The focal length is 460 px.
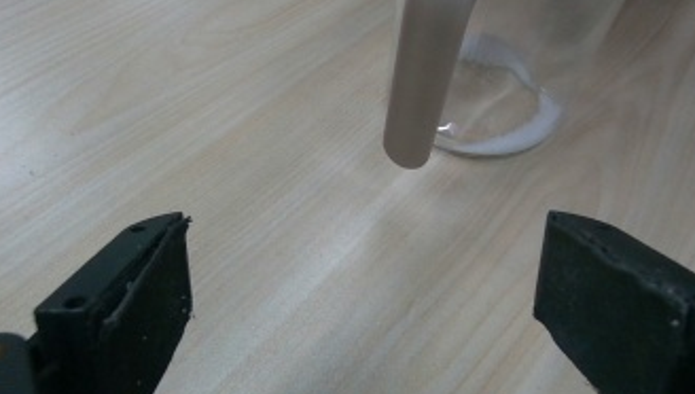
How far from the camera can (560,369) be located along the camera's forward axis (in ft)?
0.478

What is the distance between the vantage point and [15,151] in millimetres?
194

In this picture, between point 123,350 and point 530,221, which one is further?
point 530,221

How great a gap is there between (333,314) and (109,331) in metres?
0.099

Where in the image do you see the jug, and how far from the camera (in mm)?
(524, 77), 172 mm

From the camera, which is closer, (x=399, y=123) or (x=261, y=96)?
(x=399, y=123)

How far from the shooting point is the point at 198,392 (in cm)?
13.7

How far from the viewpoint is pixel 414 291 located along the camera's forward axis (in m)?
0.161

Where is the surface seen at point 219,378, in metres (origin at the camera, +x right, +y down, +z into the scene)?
(-0.040, 0.056, 0.140)

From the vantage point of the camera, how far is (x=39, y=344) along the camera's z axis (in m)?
0.062

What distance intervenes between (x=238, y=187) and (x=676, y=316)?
15.3cm

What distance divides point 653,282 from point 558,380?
8.8 cm

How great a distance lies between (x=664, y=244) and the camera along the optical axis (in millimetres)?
175

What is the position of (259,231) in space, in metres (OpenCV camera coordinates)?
(-0.034, 0.013, 0.174)

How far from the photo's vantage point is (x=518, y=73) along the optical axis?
170 mm

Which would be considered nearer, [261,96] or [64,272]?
[64,272]

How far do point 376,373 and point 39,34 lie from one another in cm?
25.3

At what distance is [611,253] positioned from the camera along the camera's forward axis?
0.080 metres
